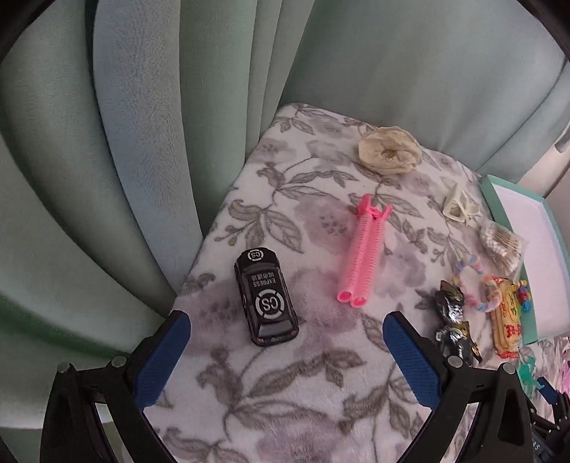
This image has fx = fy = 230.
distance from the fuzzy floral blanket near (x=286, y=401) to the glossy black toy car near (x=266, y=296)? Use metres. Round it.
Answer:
0.07 metres.
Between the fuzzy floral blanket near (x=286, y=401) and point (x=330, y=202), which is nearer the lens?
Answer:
The fuzzy floral blanket near (x=286, y=401).
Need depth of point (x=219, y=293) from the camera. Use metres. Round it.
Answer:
0.16 metres.
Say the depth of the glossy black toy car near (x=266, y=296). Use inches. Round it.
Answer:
5 inches.
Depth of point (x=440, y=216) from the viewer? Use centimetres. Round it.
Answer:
24 centimetres.
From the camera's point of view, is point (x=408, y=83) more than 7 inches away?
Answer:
Yes.
